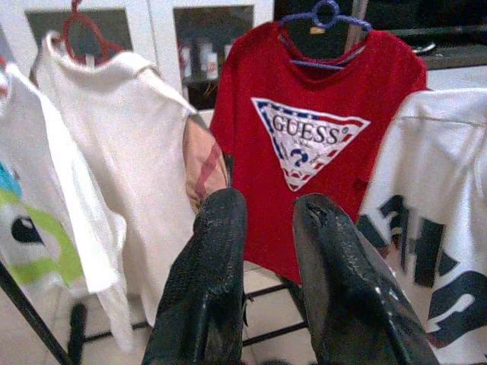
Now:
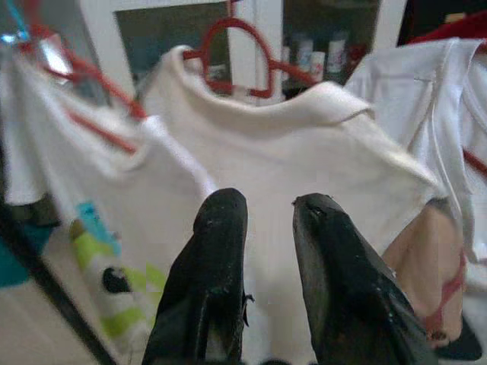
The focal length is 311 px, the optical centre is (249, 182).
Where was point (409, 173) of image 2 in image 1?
[173, 101]
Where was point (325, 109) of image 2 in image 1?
[128, 68]
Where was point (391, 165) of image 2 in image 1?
[165, 97]
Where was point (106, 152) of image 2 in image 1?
[5, 103]
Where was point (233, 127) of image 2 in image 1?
[88, 85]
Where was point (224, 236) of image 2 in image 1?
on the gripper
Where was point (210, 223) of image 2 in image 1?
on the gripper
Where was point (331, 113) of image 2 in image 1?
[131, 71]
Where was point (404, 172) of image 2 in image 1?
[171, 101]
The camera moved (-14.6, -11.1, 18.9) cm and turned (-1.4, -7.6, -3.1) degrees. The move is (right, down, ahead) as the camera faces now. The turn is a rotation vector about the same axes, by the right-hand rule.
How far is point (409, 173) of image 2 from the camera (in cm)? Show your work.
Match in image 1: (173, 101)
Lens distortion: small
Corrected for the turn = (173, 101) rotated by (1.4, 7.6, 3.1) degrees = (220, 92)
Shift in x = 220 − 409 = -189 px
Pixels from centre = 220 − 249 = -29 px
Depth = (focal length × move right − pixels from centre × move ahead) ÷ shift = (311 × (-14.6) − (-29) × 18.9) ÷ (-189) = (-4540.6 − (-548.1)) ÷ (-189) = -3992.5 ÷ (-189) = 21.1 cm
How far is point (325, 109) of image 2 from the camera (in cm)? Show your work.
Match in image 1: (128, 68)
Lens distortion: small
Corrected for the turn = (128, 68) rotated by (1.4, 7.6, 3.1) degrees = (179, 59)
Shift in x = 179 − 325 = -146 px
Pixels from centre = 179 − 249 = -70 px
Depth = (focal length × move right − pixels from centre × move ahead) ÷ shift = (311 × (-14.6) − (-70) × 18.9) ÷ (-146) = (-4540.6 − (-1323)) ÷ (-146) = -3217.6 ÷ (-146) = 22.0 cm
